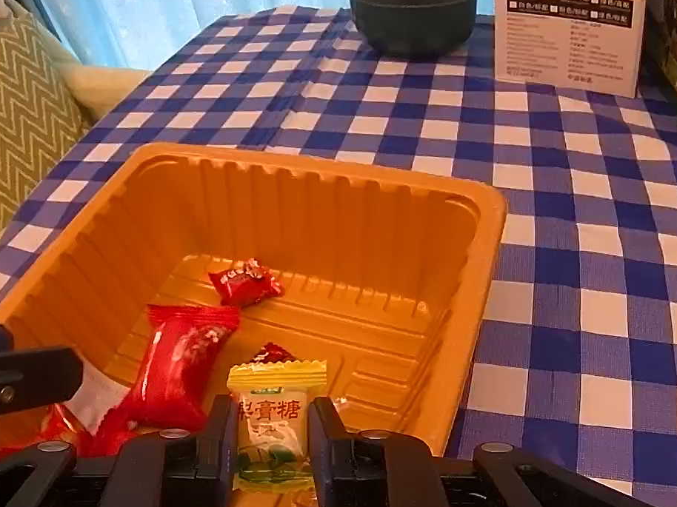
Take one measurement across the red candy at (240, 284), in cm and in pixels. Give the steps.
Real span ~ 3.1 cm
Opposite edges: (218, 292), (272, 274)
Apparent span = sqrt((272 - 218)**2 + (292 - 274)**2) = 57 px
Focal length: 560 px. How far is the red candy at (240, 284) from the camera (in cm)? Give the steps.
Depth = focal length * real span / apparent span = 560 * 3.1 / 57 = 30.5 cm
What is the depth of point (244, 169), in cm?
29.6
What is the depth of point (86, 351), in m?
0.285
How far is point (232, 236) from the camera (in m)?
0.325
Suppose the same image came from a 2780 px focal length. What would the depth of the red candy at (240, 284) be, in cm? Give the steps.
Depth = focal length * real span / apparent span = 2780 * 3.1 / 57 = 151.2 cm
